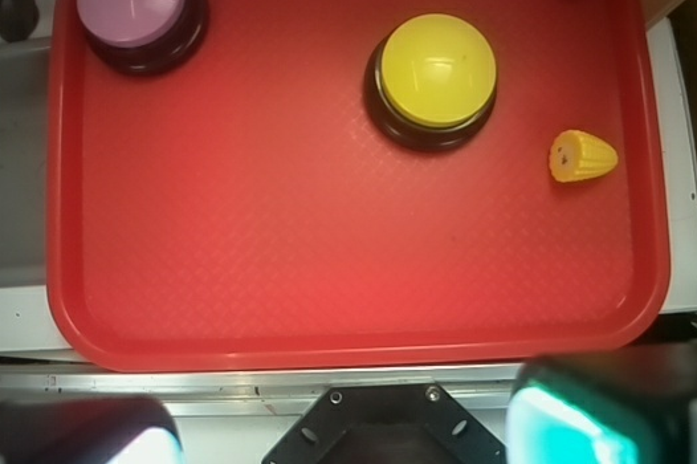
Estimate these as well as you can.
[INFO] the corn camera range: 0.271 m.
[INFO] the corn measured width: 0.044 m.
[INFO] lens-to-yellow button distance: 0.254 m.
